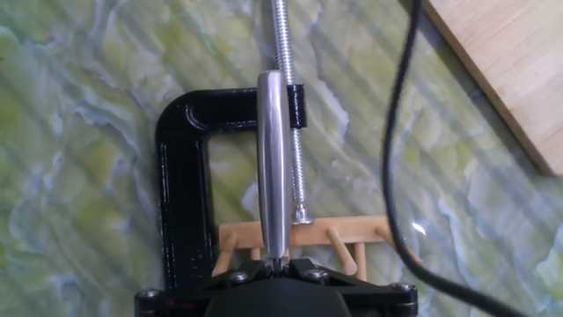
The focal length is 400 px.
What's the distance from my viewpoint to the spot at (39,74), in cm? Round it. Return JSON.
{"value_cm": 35}
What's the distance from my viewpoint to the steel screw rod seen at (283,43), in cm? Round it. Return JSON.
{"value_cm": 34}
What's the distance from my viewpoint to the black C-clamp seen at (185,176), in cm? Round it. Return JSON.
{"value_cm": 35}
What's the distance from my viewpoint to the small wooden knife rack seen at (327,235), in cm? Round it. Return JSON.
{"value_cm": 35}
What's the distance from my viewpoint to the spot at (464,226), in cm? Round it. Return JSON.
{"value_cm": 37}
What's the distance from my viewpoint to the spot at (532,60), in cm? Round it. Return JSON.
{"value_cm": 35}
